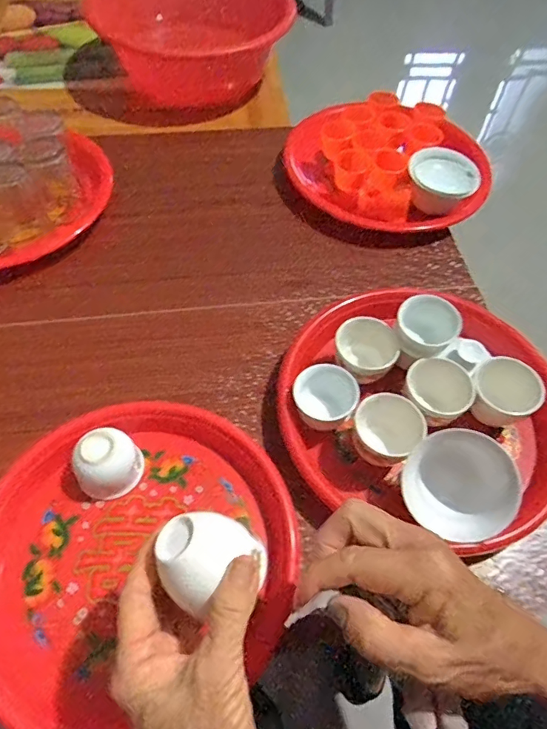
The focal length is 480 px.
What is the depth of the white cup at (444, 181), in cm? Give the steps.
Endpoints: (408, 176), (481, 176)
True size ≈ 8.5 cm
Size in the image = 481 - 408 = 73 px
Depth = focal length × true size / size in the image = 480 × 8.5 / 73 = 55.9 cm
